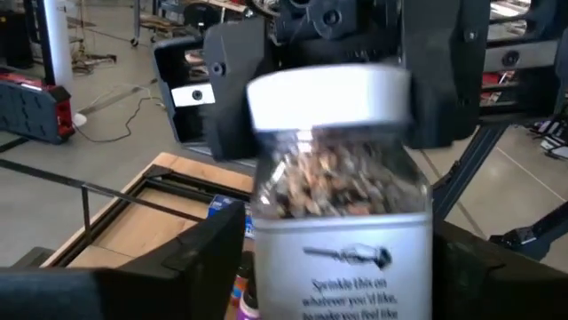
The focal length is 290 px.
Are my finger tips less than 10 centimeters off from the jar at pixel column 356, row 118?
Yes.

